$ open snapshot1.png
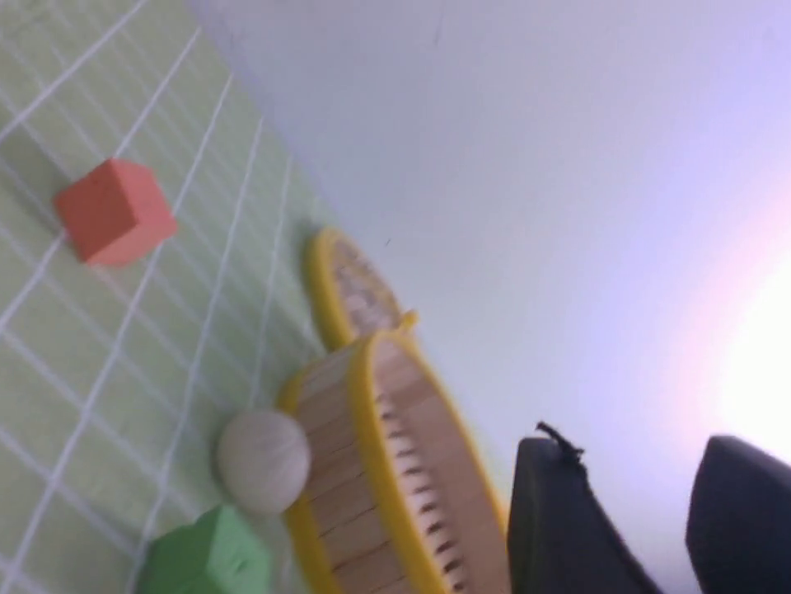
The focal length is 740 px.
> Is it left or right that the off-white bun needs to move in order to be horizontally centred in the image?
right
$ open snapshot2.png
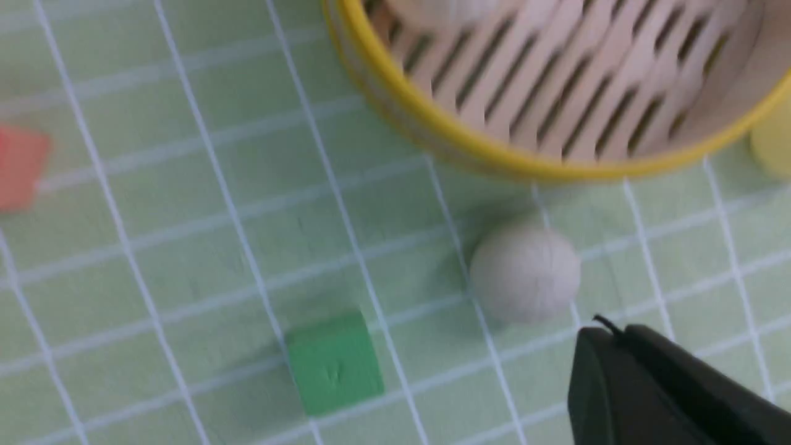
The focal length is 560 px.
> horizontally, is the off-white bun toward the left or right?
right
